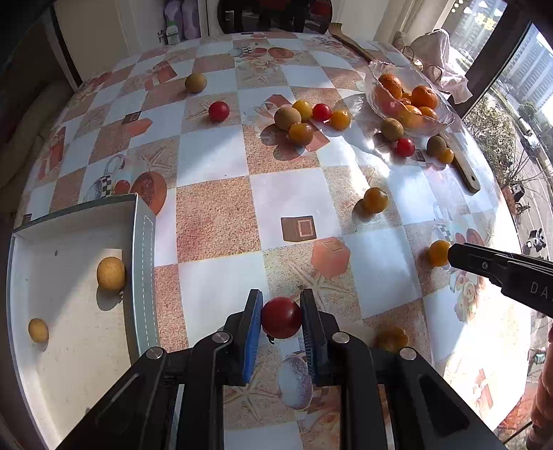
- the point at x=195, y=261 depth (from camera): 15.1 cm.
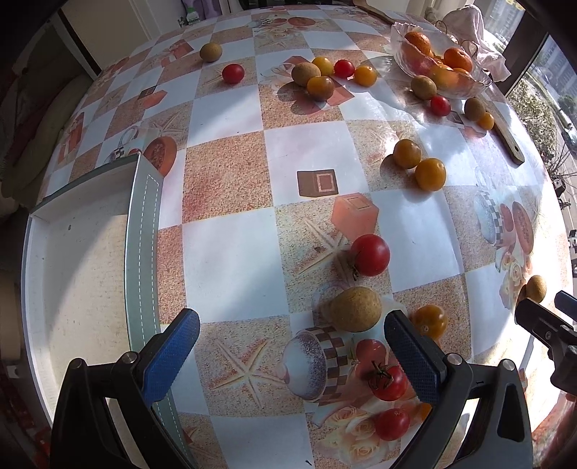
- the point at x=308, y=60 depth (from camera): 17.3 cm.
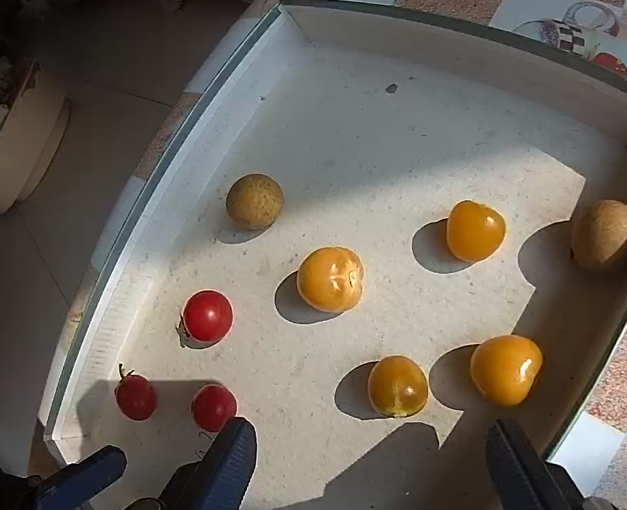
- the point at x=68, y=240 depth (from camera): 140.6 cm.
